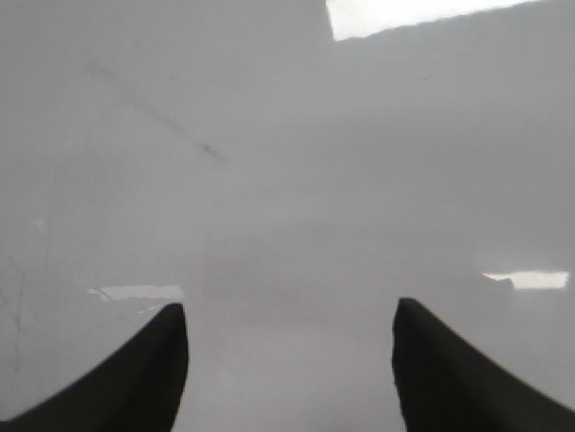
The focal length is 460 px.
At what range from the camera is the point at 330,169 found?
9.38 inches

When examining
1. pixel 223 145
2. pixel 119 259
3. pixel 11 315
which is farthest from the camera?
pixel 11 315

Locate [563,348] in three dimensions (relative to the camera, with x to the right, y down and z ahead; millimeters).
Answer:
(124, 60, 209)

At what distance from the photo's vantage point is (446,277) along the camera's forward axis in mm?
223

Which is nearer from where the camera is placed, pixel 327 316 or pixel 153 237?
pixel 327 316

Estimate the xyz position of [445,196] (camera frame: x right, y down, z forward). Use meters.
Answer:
(0.076, -0.009, 0.222)

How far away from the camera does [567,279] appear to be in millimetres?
208

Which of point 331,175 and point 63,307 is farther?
point 63,307

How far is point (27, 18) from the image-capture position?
293 millimetres

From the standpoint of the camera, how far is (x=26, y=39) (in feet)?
0.961

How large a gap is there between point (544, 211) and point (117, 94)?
0.778ft

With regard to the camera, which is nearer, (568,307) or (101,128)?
(568,307)

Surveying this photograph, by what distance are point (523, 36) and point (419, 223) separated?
97 millimetres

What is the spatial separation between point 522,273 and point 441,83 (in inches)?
3.80

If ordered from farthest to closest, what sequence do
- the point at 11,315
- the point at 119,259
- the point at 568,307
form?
the point at 11,315
the point at 119,259
the point at 568,307

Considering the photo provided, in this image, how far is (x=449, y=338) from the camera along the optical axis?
93 millimetres

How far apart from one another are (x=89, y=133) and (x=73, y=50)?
2.05 inches

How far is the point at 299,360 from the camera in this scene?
0.245 meters

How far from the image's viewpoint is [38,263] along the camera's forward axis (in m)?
0.292

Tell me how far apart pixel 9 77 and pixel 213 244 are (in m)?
0.175

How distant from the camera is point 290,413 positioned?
0.809ft

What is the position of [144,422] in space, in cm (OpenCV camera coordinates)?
(-2.5, 3.7, 8.4)

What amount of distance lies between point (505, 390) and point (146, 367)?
2.42 inches
